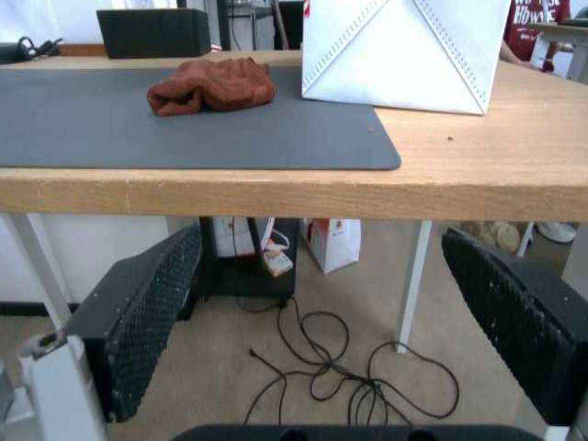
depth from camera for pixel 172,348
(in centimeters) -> Around 110.8 cm
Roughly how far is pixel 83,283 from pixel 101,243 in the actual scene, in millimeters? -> Around 184 mm
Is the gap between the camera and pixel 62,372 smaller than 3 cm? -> No
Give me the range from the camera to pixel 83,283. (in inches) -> Around 45.9 in
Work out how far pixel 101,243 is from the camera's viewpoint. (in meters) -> Around 1.093 m
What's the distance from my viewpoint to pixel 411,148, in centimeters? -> Around 24.3 cm
